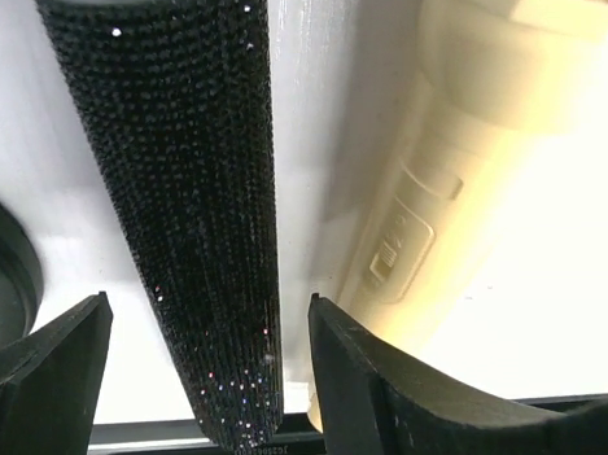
The lateral move that lines the hand up with the black glitter microphone at (154, 16) is 5 millimetres left.
The black glitter microphone at (154, 16) appears at a camera distance of 77 millimetres.
